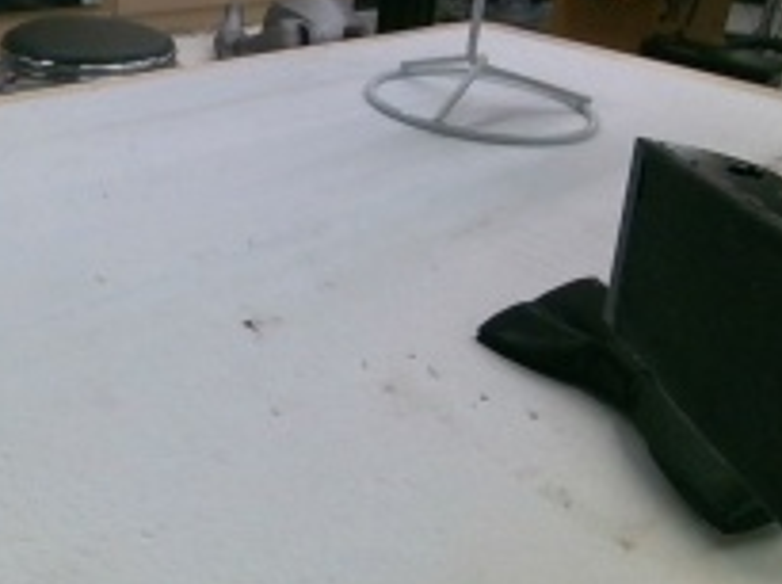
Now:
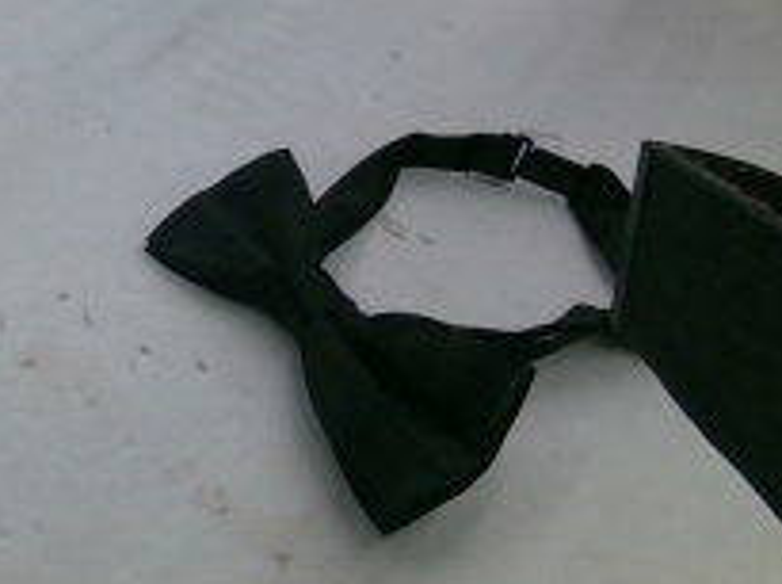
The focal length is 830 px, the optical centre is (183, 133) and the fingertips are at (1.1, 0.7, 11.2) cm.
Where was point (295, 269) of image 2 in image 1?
[614, 344]
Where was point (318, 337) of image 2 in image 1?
[642, 387]
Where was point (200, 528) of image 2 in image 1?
[548, 511]
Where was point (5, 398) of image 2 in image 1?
[373, 405]
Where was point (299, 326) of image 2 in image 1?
[621, 388]
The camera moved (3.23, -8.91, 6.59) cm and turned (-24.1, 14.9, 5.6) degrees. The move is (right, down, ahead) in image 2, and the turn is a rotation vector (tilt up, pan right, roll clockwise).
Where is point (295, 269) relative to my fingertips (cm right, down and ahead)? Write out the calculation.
Same point in image 1: (614, 344)
Lens distortion: small
With the camera's turn undone = (614, 344) rotated by (24.1, -14.9, -5.6) degrees = (364, -44)
Shift in y = -44 - 269 = -313 px
Pixels from centre = -44 - 133 = -177 px
Depth = (focal length * move down - pixels from centre * move ahead) / shift = (830 * (-8.91) - (-177) * 6.59) / (-313) = (-7395.3 - (-1166.43)) / (-313) = -6228.87 / (-313) = 19.9 cm
Right of the camera = (x - centre x) * depth / focal length = (295 - 183) * 19.9 / 830 = 2.7 cm
Down from the camera = (y - centre y) * depth / focal length = (269 - 133) * 19.9 / 830 = 3.3 cm
Offset = (right, down, depth) - fingertips = (2.7, 3.3, 19.9) - (1.1, 0.7, 11.2) = (1.6, 2.6, 8.7) cm
Between the fingers? no
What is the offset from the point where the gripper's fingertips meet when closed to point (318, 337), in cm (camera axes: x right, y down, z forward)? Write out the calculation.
Same point in image 1: (642, 387)
Lens distortion: small
With the camera's turn undone = (642, 387) rotated by (24.1, -14.9, -5.6) degrees = (384, -9)
Shift in y = -9 - 337 = -346 px
Pixels from centre = -9 - 133 = -142 px
Depth = (focal length * move down - pixels from centre * move ahead) / shift = (830 * (-8.91) - (-142) * 6.59) / (-346) = (-7395.3 - (-935.78)) / (-346) = -6459.52 / (-346) = 18.7 cm
Right of the camera = (x - centre x) * depth / focal length = (318 - 183) * 18.7 / 830 = 3.0 cm
Down from the camera = (y - centre y) * depth / focal length = (337 - 133) * 18.7 / 830 = 4.6 cm
Offset = (right, down, depth) - fingertips = (3.0, 4.6, 18.7) - (1.1, 0.7, 11.2) = (1.9, 3.9, 7.5) cm
Between the fingers? no
